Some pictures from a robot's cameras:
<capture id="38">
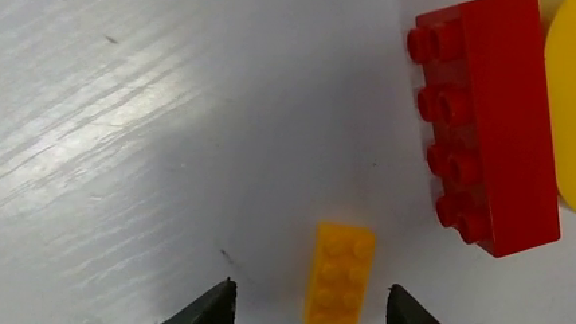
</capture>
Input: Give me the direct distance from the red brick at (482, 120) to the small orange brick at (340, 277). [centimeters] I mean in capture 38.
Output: roughly 6.2cm
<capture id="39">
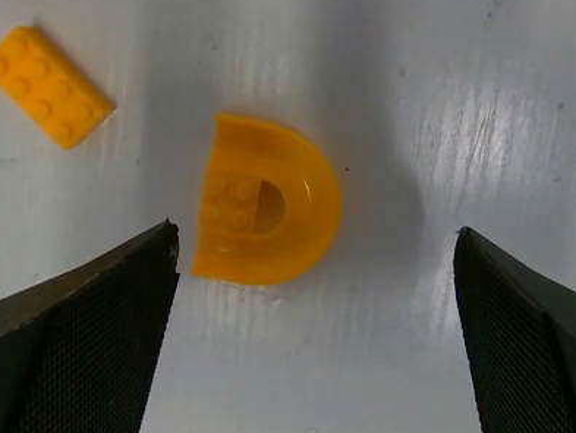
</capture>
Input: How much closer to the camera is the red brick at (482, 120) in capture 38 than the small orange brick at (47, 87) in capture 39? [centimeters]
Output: 2.9cm
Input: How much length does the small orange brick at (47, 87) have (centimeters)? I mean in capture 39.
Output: roughly 3.3cm
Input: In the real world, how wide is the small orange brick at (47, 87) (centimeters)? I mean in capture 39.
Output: roughly 1.9cm
